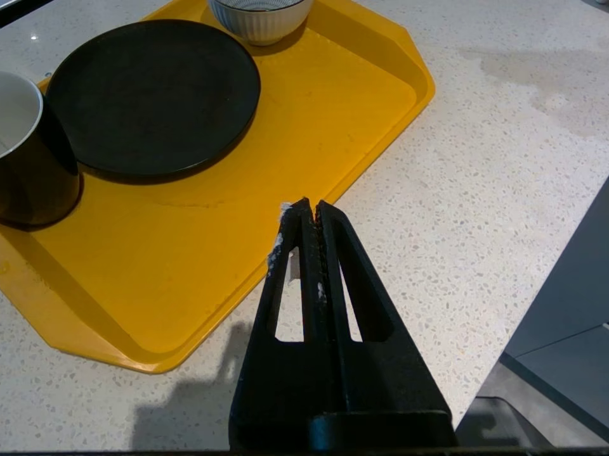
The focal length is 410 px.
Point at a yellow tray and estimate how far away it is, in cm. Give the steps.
Pixel: (124, 279)
Edge pixels: (12, 303), (433, 87)
Span in pixels = sqrt((433 - 12)^2 + (303 - 87)^2) = 473 px
Real span ≈ 41.2 cm
Depth = focal length * real span / span in pixels = 410 * 41.2 / 473 = 35.7 cm
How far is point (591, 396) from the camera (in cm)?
91.9
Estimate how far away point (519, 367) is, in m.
1.05
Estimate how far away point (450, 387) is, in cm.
29.1
